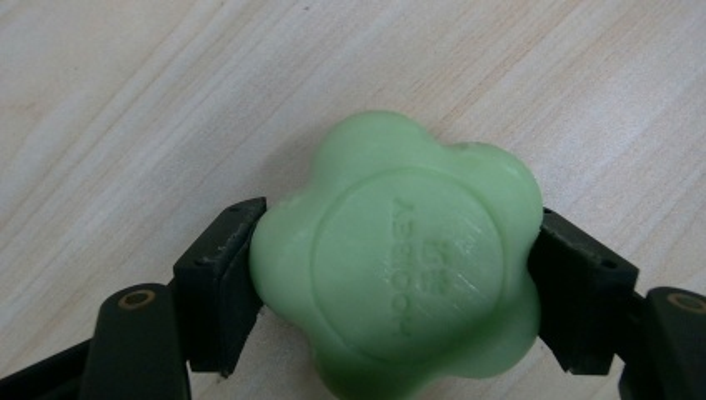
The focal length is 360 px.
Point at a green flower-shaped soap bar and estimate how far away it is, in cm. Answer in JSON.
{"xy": [390, 250], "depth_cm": 6.9}
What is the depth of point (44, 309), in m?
0.107
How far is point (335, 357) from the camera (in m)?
0.074
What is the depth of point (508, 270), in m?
0.073
